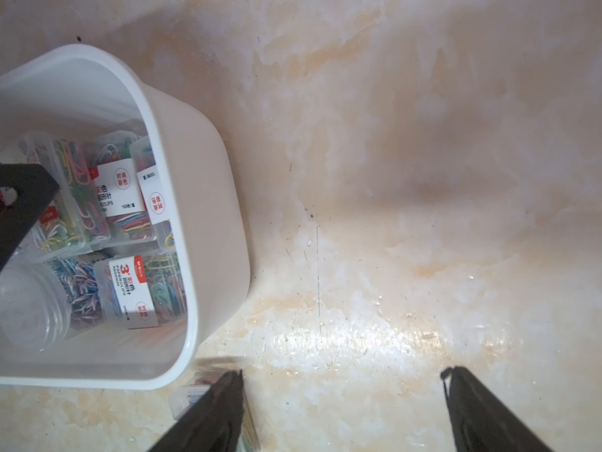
### How far would my fingertips travel in a straight line to get to the round tub at <32, 309>?
A. 44.0 cm
B. 23.1 cm
B

